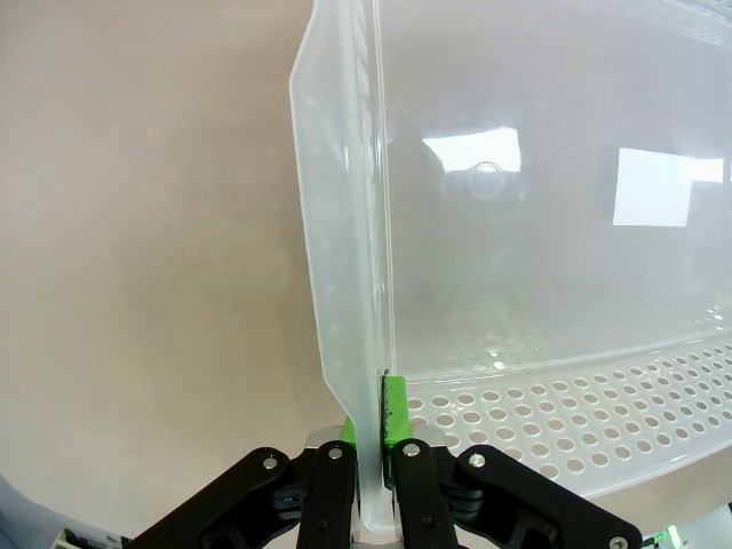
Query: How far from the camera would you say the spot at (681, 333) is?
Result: around 19.7 centimetres
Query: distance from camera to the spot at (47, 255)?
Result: around 19.1 centimetres
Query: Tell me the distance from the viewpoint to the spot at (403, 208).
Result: around 17.2 centimetres
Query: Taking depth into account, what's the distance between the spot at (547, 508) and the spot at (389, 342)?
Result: around 13.0 centimetres
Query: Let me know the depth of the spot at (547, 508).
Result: around 7.3 centimetres
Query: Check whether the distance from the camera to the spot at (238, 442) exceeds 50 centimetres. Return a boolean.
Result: false
